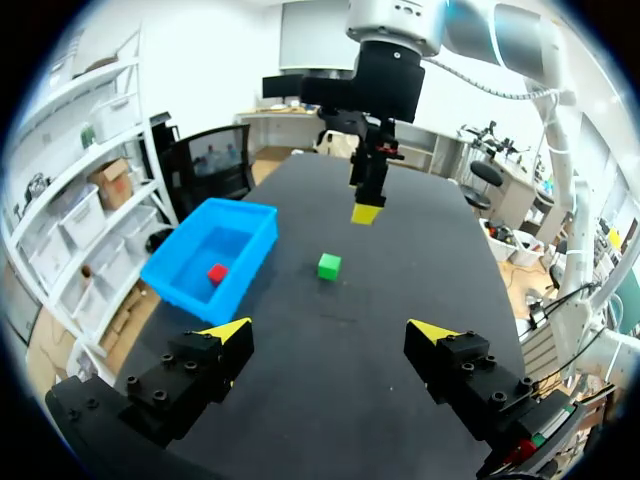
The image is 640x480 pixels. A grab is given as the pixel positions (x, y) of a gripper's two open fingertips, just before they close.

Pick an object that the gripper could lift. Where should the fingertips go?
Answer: [[314, 266], [343, 274]]

